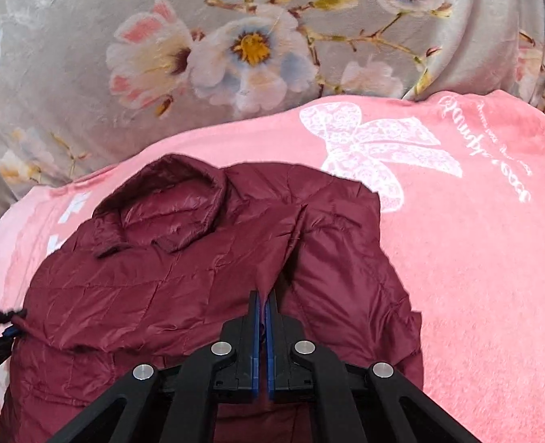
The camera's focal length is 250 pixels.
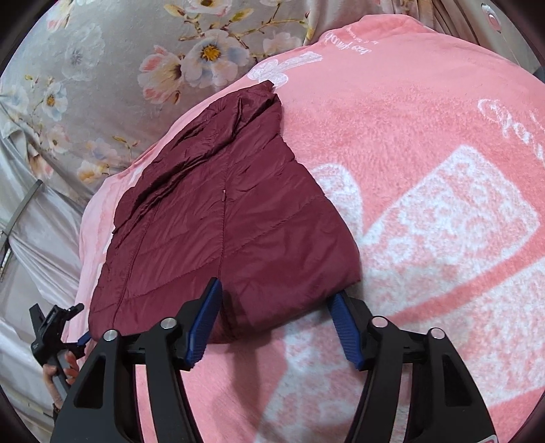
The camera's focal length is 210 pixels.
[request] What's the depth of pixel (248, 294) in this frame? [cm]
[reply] 12.0 cm.
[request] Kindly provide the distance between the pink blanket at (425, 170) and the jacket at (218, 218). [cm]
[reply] 17.7 cm.
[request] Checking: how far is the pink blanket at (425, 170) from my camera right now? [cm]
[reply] 11.8 cm.
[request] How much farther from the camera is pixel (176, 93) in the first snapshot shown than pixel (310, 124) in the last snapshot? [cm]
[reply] 15.8 cm.
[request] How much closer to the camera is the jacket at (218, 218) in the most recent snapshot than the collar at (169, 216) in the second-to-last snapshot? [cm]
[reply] 11.1 cm.
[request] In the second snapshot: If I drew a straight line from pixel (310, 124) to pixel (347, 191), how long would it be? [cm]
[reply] 12.4 cm.
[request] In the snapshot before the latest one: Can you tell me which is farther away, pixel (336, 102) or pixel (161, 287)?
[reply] Pixel (336, 102).
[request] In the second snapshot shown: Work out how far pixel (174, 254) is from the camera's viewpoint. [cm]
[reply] 19.6 cm.
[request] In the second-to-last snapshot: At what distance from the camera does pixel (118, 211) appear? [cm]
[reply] 33.8 cm.
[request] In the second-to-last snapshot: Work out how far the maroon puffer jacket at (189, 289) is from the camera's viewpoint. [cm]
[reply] 20.2 cm.
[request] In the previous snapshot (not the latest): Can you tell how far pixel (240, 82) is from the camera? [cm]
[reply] 39.4 cm.
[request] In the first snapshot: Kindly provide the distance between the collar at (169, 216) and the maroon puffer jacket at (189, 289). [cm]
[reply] 13.3 cm.
